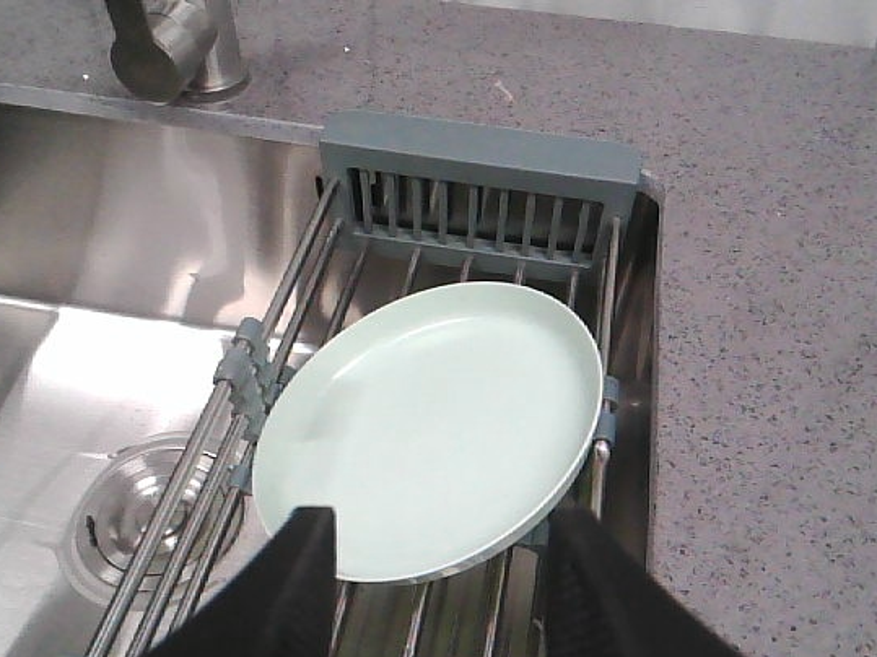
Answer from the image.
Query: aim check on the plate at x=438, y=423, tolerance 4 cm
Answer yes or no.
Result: no
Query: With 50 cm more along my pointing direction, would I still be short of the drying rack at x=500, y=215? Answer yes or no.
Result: no
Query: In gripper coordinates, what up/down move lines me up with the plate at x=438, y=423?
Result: down 9.6 cm
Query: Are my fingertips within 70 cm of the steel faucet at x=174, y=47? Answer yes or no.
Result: yes
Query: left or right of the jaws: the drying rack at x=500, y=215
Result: right
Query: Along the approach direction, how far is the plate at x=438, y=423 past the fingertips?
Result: 24.4 cm
